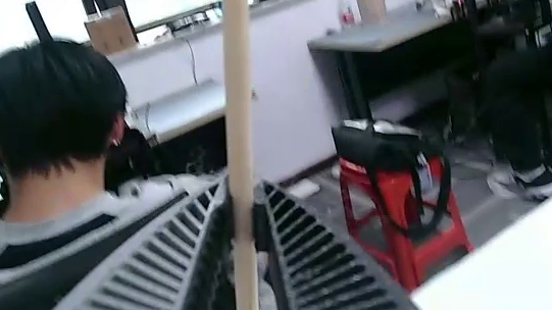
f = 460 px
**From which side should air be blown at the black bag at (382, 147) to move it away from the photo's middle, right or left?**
Left

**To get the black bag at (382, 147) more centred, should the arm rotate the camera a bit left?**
No

